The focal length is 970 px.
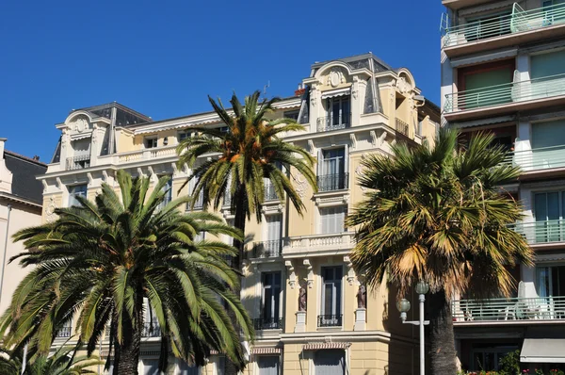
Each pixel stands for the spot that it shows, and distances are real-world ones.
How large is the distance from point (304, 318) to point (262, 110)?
1084 centimetres

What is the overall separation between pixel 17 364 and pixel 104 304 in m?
9.91

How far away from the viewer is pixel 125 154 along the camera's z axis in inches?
2248

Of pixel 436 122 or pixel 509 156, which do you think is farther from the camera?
pixel 436 122

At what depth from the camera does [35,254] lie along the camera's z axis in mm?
36250

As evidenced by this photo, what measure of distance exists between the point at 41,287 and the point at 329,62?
2161cm

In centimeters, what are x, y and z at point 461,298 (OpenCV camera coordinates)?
(760, 469, 4125)

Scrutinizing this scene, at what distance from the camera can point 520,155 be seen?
41719 millimetres

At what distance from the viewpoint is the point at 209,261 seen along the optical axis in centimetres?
3612

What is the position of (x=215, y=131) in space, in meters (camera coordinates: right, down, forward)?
(-3.04, -2.53, 43.88)

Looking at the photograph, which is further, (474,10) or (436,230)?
(474,10)

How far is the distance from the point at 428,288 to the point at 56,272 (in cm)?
1325

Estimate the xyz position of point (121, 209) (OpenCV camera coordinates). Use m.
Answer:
(-6.03, 0.83, 36.31)

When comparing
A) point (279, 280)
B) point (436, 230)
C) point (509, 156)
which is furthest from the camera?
point (279, 280)

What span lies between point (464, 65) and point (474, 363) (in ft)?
43.7

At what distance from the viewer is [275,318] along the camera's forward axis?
49.4 meters

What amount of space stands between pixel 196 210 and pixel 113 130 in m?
8.73

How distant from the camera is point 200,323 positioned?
3603 cm

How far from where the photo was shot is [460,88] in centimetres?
4459

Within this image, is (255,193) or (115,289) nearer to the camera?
(115,289)

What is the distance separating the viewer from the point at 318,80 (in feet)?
166

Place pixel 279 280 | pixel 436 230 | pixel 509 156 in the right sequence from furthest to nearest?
pixel 279 280 > pixel 509 156 > pixel 436 230

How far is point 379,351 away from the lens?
1783 inches
